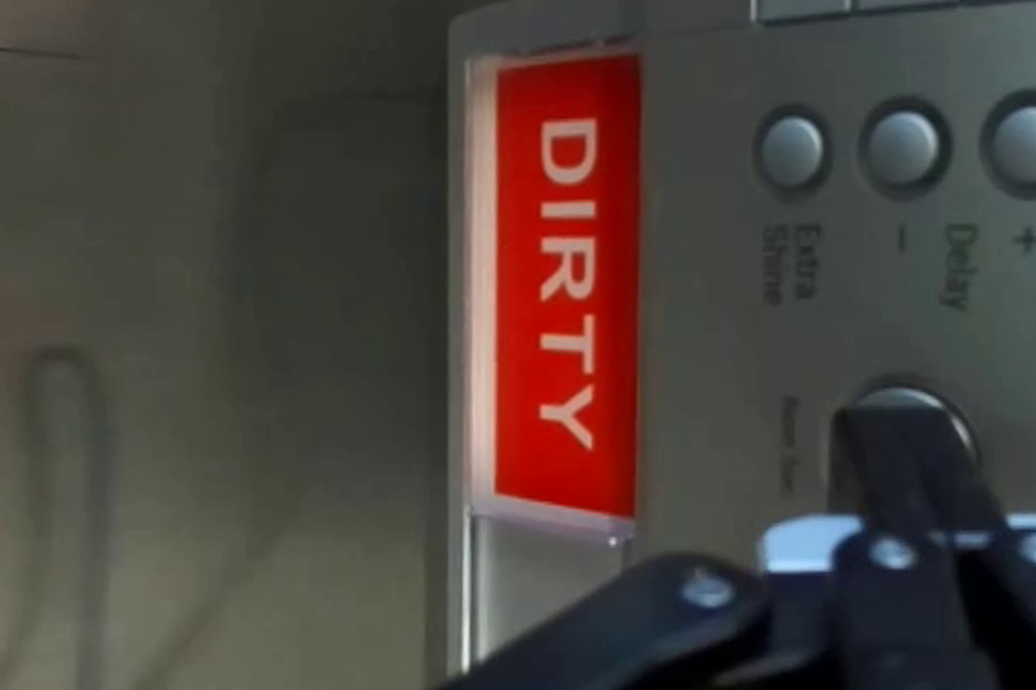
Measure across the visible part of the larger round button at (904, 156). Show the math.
Physical size ≈ 1.2 cm
Edge pixels: (904, 104), (904, 193)
Size in pixels = 193 − 104 = 89 px
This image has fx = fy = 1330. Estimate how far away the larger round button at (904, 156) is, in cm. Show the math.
Distance = focal length × physical size / size in pixels = 1330 × 1.2 / 89 = 17.9 cm
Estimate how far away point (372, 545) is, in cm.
28.3
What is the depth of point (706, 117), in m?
0.19
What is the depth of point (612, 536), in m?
0.22
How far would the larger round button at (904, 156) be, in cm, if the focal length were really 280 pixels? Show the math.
Distance = focal length × physical size / size in pixels = 280 × 1.2 / 89 = 3.8 cm
